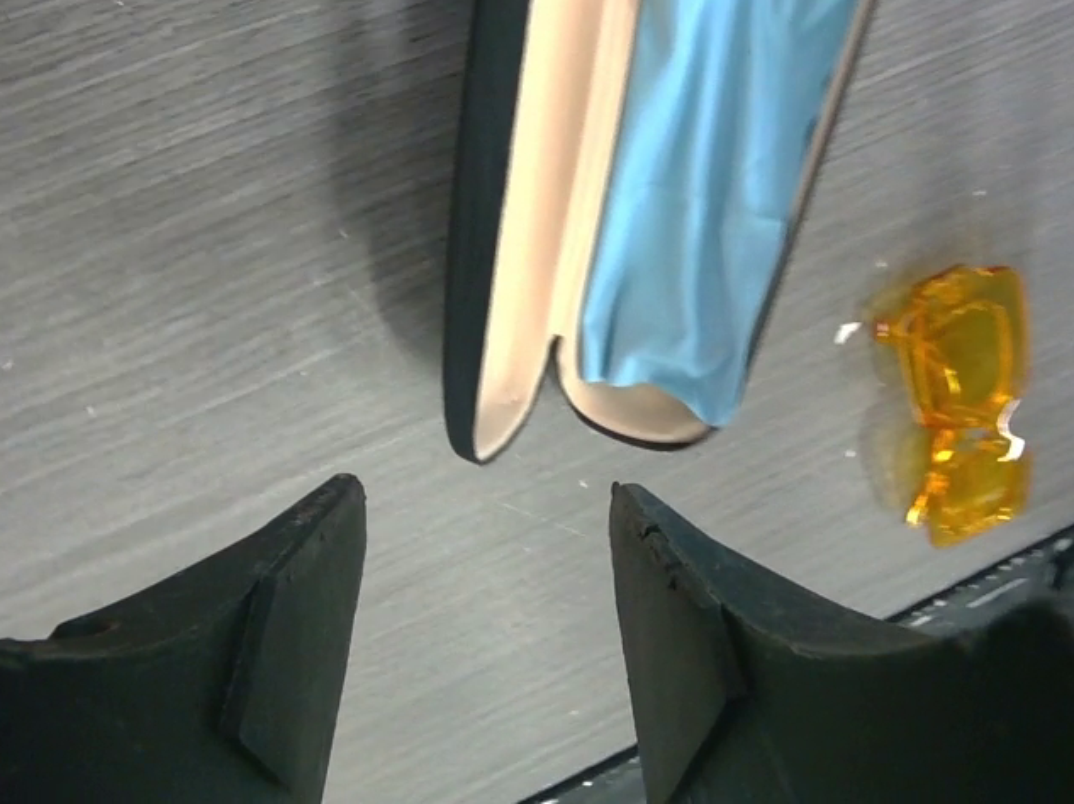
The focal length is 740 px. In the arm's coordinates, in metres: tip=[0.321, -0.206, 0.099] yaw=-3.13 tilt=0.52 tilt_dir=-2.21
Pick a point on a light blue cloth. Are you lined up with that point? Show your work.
Light blue cloth: pixel (738, 48)
Where the gripper would land: (438, 410)
Gap right in the picture ~ 0.085 m
Gap up in the picture ~ 0.080 m
Picture right, in the arm's axes = (cos(yaw), sin(yaw)) = (cos(-3.13), sin(-3.13)) = (-1.000, -0.012)
Picture up, in the arm's axes = (-sin(yaw), cos(yaw)) = (0.012, -1.000)
Move = gap right * picture right + gap up * picture up = 0.085 * (-1.000, -0.012) + 0.080 * (0.012, -1.000) = (-0.084, -0.081) m
Goal = tip + move = (0.321, -0.206) + (-0.084, -0.081) = (0.237, -0.287) m
Distance to move = sqrt((-0.084)**2 + (-0.081)**2) = 0.117 m
Lined up (within 0.02 m)? 0.117 >= 0.02, so no
